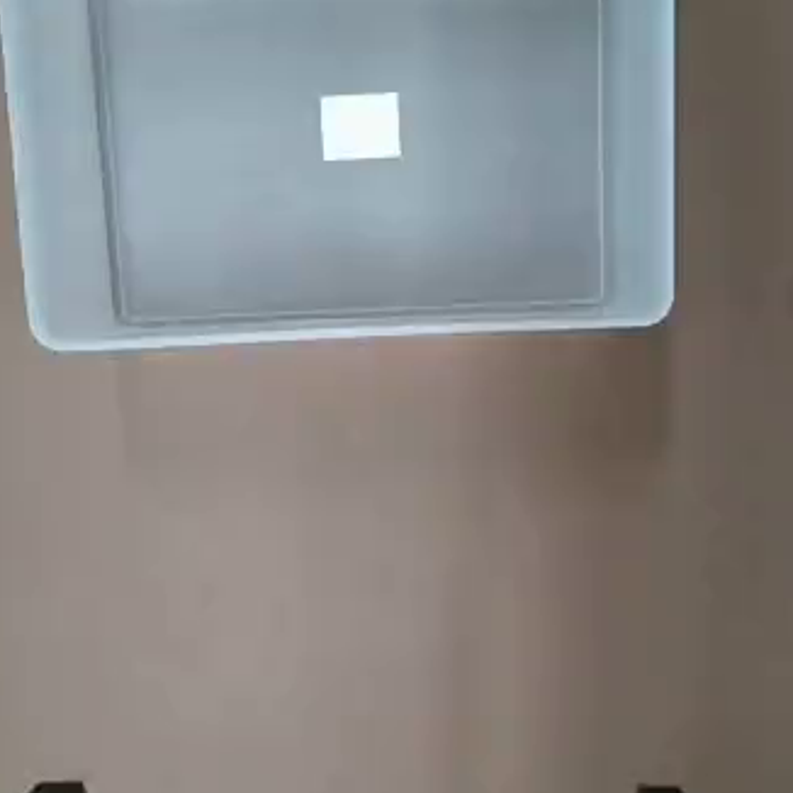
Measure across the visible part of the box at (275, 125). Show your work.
True span ≈ 32.9 cm
Endpoints: (10, 125), (672, 125)
Apparent span = 672 - 10 = 662 px
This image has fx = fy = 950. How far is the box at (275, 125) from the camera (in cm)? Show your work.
Distance from the camera = focal length × true span / apparent span = 950 × 32.9 / 662 = 47.2 cm
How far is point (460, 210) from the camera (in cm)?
56.0
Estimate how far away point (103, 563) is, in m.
0.592
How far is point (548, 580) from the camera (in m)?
0.592
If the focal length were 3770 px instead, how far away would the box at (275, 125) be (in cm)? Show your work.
Distance from the camera = focal length × true span / apparent span = 3770 × 32.9 / 662 = 187.4 cm
